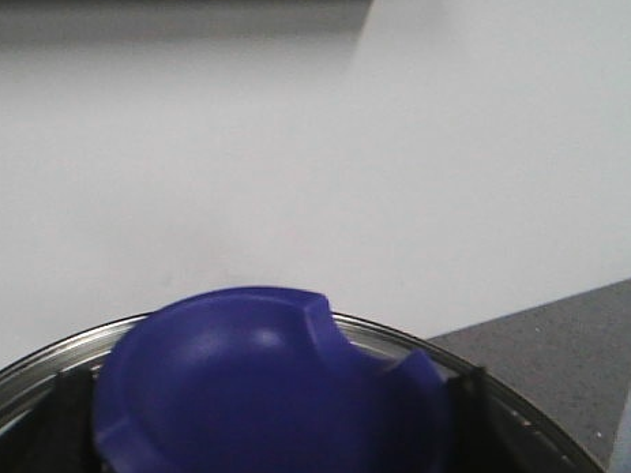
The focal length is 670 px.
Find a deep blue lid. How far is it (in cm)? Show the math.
Location: (275, 442)
Edge pixels: (96, 396), (446, 450)
Apparent size = √((446 − 96)² + (450 − 396)²) = 354 px
True size ≈ 5.5 cm
Distance = focal length × true size ÷ apparent size = 670 × 5.5 ÷ 354 = 10.4 cm
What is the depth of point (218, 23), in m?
0.39
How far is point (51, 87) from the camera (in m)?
0.35
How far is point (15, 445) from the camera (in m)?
0.09
